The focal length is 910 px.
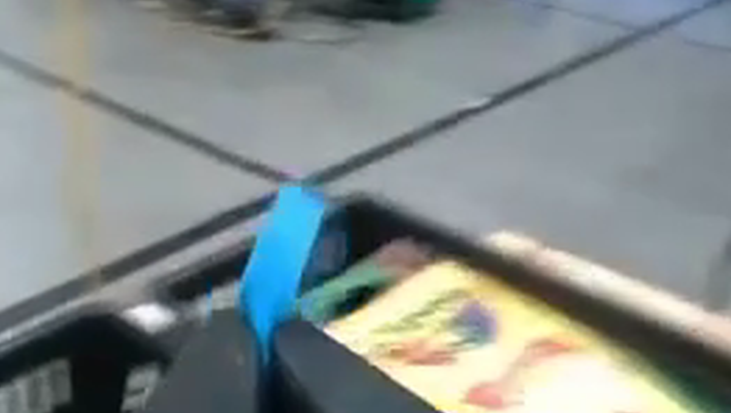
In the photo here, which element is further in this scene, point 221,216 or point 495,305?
point 221,216

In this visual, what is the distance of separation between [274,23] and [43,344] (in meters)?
4.19

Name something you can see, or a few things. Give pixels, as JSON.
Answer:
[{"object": "band", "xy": [272, 294]}]

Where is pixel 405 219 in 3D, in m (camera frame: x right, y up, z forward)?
(0.012, -0.004, 0.319)

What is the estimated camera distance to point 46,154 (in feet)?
8.82

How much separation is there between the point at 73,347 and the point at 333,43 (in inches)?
159.63

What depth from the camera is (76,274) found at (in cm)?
213.2

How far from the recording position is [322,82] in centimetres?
370.1

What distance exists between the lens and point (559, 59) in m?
4.47

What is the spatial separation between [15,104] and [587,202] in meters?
1.92

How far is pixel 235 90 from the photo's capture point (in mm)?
3479

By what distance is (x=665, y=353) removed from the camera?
0.28 metres

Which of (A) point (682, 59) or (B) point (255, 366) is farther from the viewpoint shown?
(A) point (682, 59)

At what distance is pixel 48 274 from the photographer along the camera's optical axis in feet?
6.92

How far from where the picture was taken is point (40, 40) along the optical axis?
11.897 ft

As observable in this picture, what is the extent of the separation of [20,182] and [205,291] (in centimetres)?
242.2

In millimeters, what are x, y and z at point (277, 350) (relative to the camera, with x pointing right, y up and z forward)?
(-9, -15, 95)

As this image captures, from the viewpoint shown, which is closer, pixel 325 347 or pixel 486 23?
pixel 325 347
